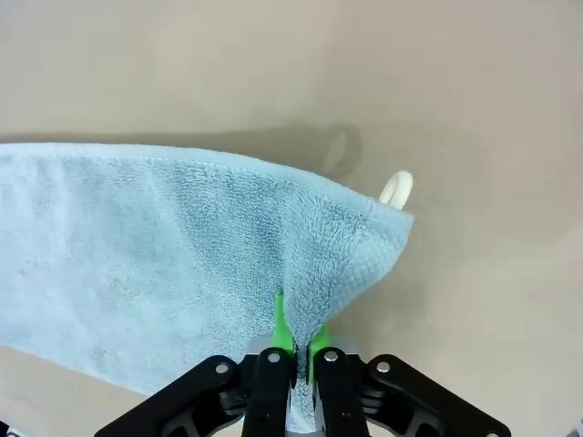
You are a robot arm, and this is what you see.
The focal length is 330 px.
What's the distance to the spot at <443, 110> from the camera position, in cm? 13.2
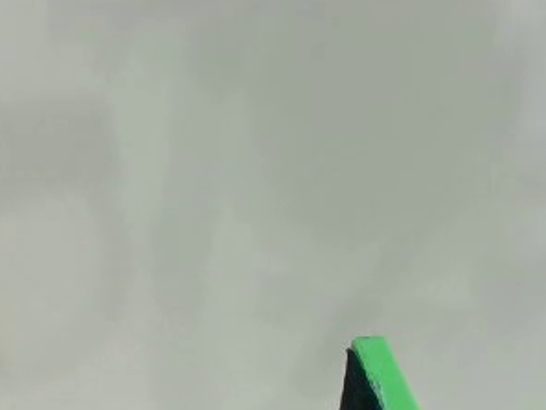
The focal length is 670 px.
What's the distance to the spot at <208, 302> from the camera position, in cm? 27.6
